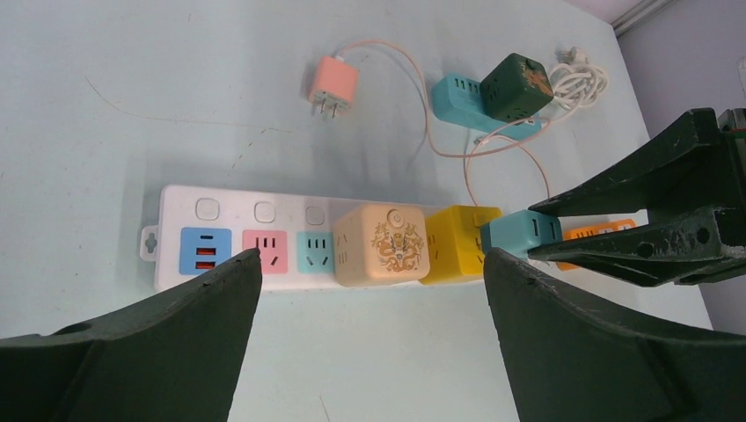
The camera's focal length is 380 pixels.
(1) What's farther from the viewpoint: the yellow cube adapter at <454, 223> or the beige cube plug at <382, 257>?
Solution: The yellow cube adapter is farther.
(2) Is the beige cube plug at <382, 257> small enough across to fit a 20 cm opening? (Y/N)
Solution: Y.
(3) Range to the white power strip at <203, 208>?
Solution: It's 27.7 cm away.
